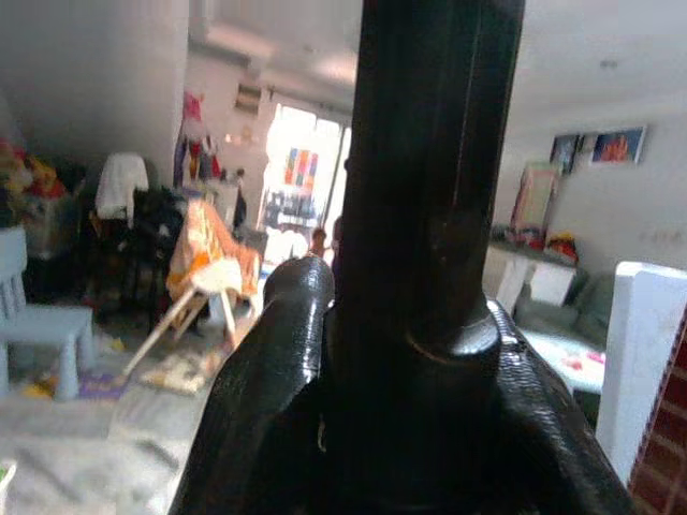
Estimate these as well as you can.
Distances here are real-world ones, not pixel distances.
the spot at pixel (426, 473) → the spot at pixel (634, 280) length	96.8 centimetres
the spot at pixel (278, 374) ↔ the spot at pixel (488, 429) distance	2.9 centimetres
range the spot at pixel (539, 367) to the spot at pixel (630, 343)	93.0 centimetres
